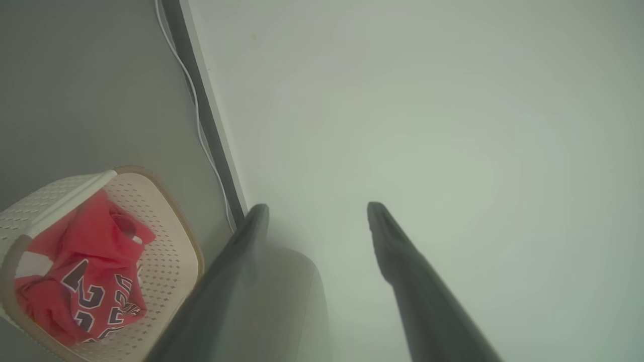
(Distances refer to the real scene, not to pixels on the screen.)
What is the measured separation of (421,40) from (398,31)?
5.4cm

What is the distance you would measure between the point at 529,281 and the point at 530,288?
3.9 cm

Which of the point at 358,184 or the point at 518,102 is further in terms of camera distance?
the point at 358,184

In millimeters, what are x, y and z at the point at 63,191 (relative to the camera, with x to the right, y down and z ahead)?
(-313, 1, 278)

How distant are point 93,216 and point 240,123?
1.425ft

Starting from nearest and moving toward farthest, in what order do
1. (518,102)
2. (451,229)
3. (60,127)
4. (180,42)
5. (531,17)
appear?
(60,127) < (531,17) < (518,102) < (180,42) < (451,229)

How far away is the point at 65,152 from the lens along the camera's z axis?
382 millimetres

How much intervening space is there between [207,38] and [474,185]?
797mm

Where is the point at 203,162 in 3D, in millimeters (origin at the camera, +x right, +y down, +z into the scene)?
(-362, -87, 731)

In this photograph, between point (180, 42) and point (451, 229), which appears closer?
point (180, 42)

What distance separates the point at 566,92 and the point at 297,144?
0.64 meters

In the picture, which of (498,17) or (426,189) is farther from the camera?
(426,189)

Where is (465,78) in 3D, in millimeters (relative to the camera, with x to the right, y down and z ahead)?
(317, -253, 542)

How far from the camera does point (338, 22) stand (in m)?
0.53

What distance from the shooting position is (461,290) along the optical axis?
2.904ft

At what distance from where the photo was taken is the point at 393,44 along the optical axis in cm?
53.4

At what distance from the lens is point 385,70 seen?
56.5 centimetres

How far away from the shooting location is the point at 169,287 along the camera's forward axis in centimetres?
48.4

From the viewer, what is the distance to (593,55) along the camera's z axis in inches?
18.06

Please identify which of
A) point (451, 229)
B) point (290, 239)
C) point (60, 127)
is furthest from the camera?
point (290, 239)

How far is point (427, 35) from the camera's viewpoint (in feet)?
1.69

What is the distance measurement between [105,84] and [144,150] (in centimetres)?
14.5

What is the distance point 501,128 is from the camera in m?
0.58
